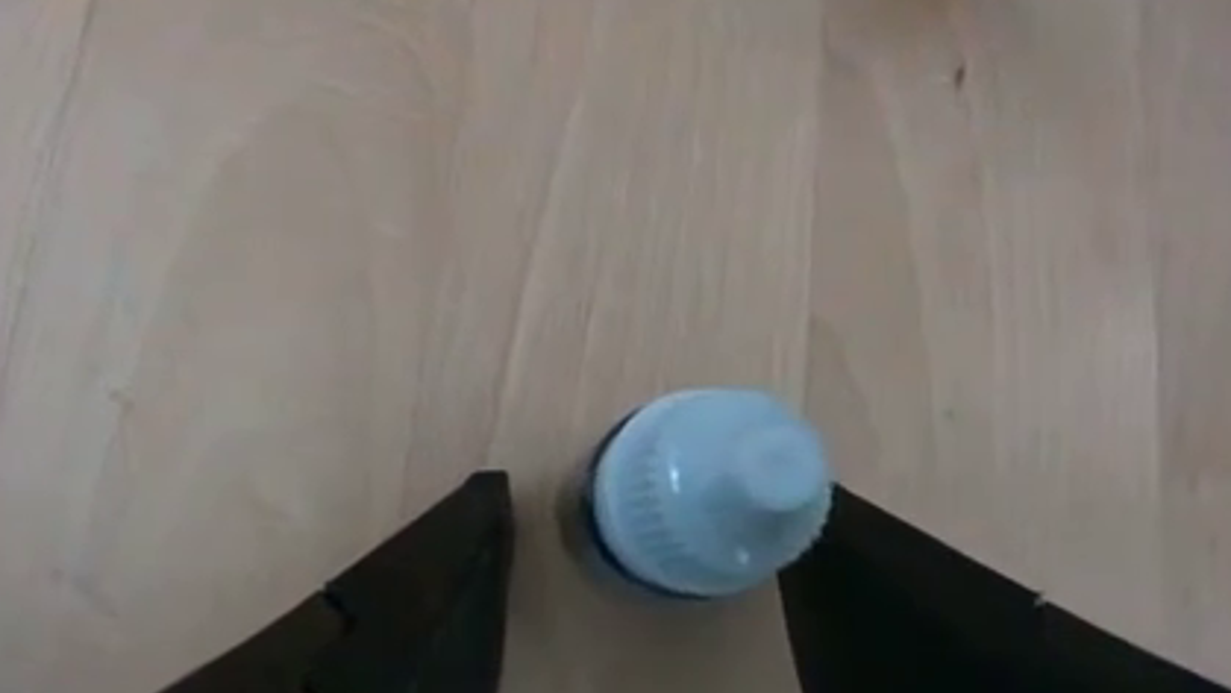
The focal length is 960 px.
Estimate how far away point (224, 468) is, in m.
0.096
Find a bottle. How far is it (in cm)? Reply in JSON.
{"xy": [697, 509], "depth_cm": 7.3}
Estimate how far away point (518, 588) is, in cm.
9.6
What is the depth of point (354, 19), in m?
0.105
